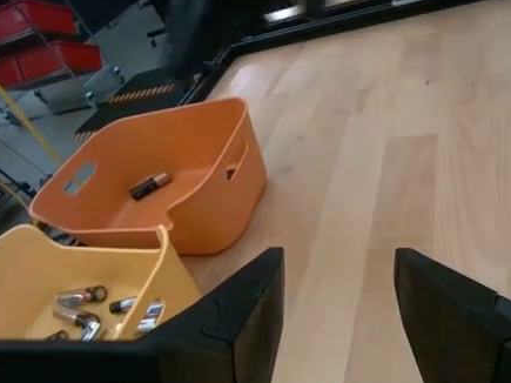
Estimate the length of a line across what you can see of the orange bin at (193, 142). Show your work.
True span: about 21.5 cm
Edge pixels: (30, 212), (263, 167)
Apparent span = sqrt((263 - 30)^2 + (212 - 167)^2) = 237 px
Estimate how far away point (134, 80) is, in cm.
357.2
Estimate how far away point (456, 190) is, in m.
0.300
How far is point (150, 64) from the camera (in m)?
3.810
